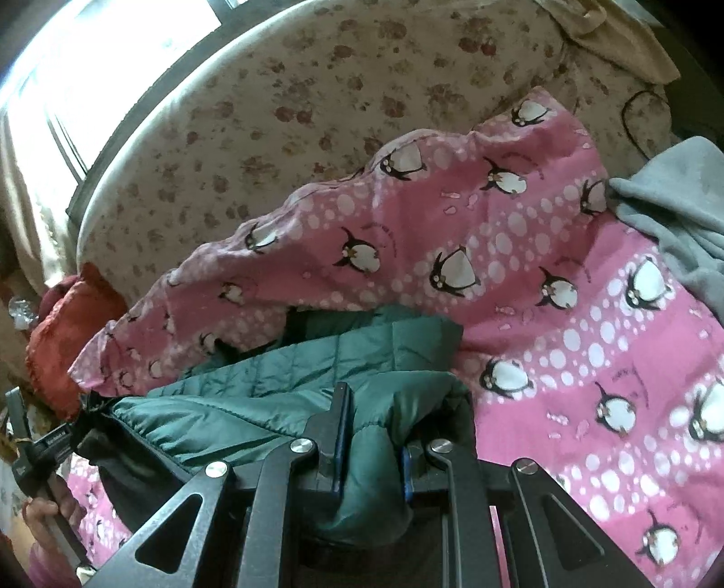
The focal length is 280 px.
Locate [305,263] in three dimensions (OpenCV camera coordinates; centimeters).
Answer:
(-6.7, -6.3, 30.7)

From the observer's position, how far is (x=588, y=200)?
0.652ft

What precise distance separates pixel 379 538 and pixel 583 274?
0.962 feet

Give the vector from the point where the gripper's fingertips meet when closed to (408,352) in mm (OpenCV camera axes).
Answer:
(36, -9, 101)

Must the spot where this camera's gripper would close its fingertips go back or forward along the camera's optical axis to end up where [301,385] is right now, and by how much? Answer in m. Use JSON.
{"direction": "forward", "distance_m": 0.121}

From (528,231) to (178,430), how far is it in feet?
1.182

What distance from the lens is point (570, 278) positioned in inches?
9.23

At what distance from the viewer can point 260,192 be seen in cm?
31.7

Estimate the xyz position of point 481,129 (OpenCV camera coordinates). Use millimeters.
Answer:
(134, -217, 243)

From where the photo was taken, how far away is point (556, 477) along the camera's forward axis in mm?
156

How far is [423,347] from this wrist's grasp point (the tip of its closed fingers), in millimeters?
115

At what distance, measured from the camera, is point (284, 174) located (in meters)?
0.307

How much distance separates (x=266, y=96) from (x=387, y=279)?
0.297 metres

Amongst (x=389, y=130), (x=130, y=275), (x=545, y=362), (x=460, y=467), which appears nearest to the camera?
(x=460, y=467)

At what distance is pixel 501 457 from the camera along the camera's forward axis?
7.47 inches

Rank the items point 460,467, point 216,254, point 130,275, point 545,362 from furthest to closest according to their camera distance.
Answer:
point 130,275 → point 216,254 → point 545,362 → point 460,467

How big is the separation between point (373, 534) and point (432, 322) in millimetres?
198

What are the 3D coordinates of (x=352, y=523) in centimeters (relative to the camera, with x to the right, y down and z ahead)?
(-0.4, 6.2, 6.9)

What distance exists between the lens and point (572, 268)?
23.3 cm

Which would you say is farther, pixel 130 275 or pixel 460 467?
pixel 130 275

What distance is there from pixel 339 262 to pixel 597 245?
287 mm

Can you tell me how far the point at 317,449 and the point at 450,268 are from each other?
247 mm

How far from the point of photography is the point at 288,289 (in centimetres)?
32.9

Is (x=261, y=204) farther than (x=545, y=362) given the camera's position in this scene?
Yes

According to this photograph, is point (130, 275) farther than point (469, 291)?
Yes

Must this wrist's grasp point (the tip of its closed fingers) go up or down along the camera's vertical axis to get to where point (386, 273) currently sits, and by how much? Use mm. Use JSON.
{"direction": "up", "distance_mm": 86}

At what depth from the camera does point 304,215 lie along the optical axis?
282 millimetres
